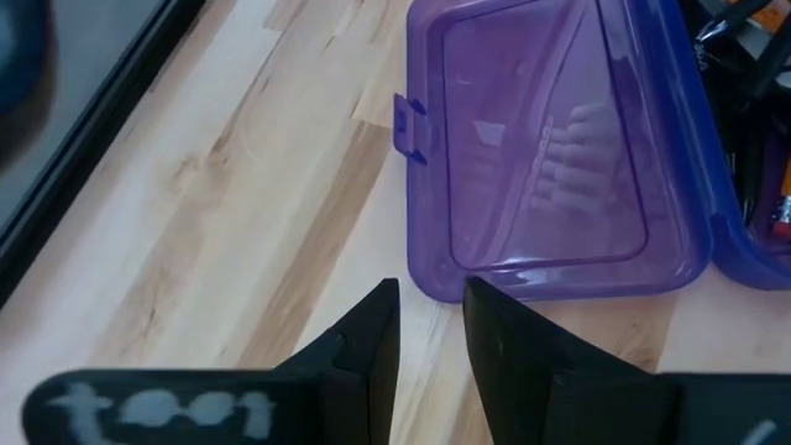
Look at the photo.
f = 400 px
For the fingertips to be even with the lid, the arm must advance 14.5 centimetres.
To center on the lid, the arm must translate right.
According to the wrist camera, the lid sits relative to the claw's center line at 2.4 centimetres up.
